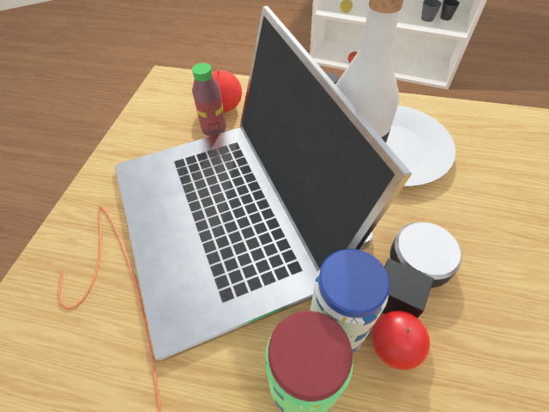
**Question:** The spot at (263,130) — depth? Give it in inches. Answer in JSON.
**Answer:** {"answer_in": 21.6}

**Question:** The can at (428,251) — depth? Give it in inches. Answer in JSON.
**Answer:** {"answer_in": 18.1}

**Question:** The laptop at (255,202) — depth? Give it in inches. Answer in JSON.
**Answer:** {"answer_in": 21.3}

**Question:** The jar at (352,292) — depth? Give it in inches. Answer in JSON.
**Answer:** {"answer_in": 12.4}

